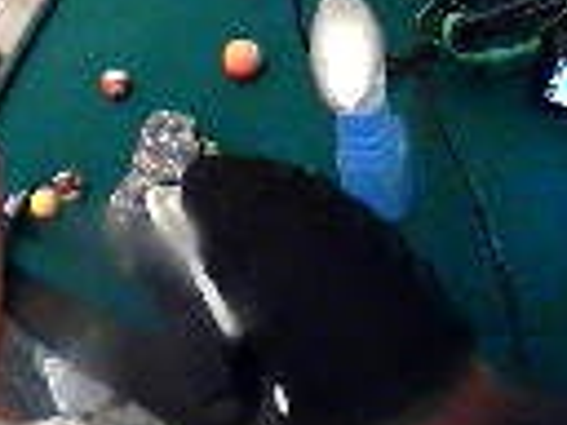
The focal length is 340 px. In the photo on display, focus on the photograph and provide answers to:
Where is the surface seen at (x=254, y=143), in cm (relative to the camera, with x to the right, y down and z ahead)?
(-3.7, -9.4, 46.8)

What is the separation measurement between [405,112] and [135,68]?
20.91 inches

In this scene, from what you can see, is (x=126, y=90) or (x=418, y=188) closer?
(x=418, y=188)

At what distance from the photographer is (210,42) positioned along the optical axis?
0.556 meters

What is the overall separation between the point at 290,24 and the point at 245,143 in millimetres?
213

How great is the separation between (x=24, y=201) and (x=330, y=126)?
2.154 feet

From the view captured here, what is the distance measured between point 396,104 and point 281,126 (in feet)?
0.497

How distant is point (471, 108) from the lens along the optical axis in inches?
14.48

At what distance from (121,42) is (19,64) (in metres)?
0.614

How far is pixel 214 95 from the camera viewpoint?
0.519 metres

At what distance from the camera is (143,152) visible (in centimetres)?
45.9

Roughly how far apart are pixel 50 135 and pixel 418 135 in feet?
2.515

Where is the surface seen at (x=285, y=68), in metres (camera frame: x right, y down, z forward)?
(0.010, -0.209, 0.481)

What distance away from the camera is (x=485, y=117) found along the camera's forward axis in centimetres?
36.0

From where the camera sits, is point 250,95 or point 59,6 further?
point 59,6

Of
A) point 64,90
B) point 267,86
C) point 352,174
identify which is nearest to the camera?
point 352,174

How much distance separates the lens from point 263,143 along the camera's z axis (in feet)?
1.523

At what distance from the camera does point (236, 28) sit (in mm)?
540

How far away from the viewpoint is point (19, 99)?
81.9 centimetres

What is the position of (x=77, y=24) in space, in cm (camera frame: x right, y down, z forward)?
(-61.0, -57.2, 80.8)

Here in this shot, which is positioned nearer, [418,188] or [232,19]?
[418,188]

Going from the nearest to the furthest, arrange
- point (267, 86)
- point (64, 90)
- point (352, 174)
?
point (352, 174)
point (267, 86)
point (64, 90)

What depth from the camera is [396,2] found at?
0.428 metres
